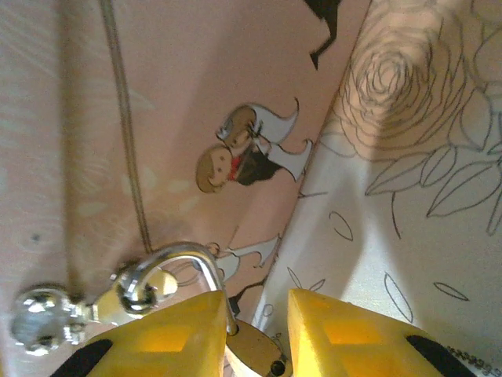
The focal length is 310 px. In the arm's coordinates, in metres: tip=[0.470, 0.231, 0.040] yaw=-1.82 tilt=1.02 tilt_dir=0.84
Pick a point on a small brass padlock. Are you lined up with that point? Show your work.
Small brass padlock: at (255, 352)
Spot straight below the gripper: (310, 288)
Error right in the picture ≈ -0.008 m
Error up in the picture ≈ -0.021 m
Picture right, in the arm's axes = (cos(yaw), sin(yaw)) = (cos(-1.82), sin(-1.82)) = (-0.247, -0.969)
Picture up, in the arm's axes = (-sin(yaw), cos(yaw)) = (0.969, -0.247)
Move = error right × picture right + error up × picture up = -0.008 × (-0.247, -0.969) + (-0.021) × (0.969, -0.247) = (-0.018, 0.013) m
New position = tip + move = (0.470, 0.231) + (-0.018, 0.013) = (0.452, 0.244) m
Length of the move = √((-0.018)² + 0.013²) = 0.022 m
Lined up (within 0.02 m)? 0.022 ≥ 0.02, so no
